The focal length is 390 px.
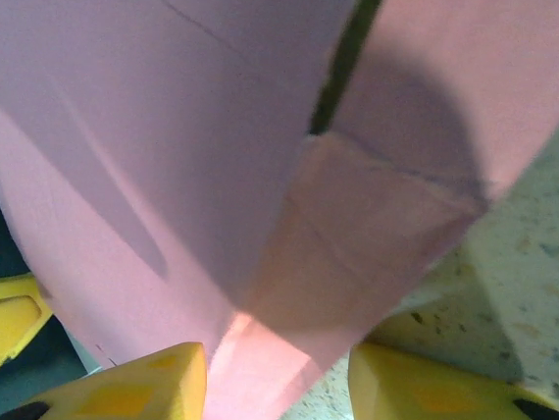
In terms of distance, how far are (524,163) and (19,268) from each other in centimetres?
70.1

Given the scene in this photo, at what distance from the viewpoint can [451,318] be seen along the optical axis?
7.1 cm

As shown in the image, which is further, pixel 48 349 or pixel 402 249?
pixel 48 349

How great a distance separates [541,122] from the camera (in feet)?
0.16

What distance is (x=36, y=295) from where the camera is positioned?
0.849 feet

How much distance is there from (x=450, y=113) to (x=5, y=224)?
696mm

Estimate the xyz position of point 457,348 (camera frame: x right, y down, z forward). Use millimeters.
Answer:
(34, 26, 72)

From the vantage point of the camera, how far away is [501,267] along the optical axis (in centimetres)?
6.1

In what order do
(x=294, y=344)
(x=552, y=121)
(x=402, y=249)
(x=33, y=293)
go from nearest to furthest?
(x=552, y=121), (x=402, y=249), (x=294, y=344), (x=33, y=293)

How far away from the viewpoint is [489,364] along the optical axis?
0.225 feet

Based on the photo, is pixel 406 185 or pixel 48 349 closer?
pixel 406 185

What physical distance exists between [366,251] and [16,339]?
8.38 inches

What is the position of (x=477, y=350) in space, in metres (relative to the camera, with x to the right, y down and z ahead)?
(0.036, 0.026, 0.070)

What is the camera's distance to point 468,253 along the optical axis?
0.06 m

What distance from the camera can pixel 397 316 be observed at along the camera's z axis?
0.263ft

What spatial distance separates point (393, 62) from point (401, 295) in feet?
0.14

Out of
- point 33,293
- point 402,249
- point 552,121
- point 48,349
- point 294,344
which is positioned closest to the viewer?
point 552,121

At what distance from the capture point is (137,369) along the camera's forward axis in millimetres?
74

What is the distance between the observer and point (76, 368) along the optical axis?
2.003 ft

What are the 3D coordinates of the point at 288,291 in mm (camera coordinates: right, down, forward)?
(2, 20, 95)

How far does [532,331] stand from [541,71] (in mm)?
40

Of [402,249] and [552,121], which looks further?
[402,249]

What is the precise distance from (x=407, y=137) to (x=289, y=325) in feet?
0.20
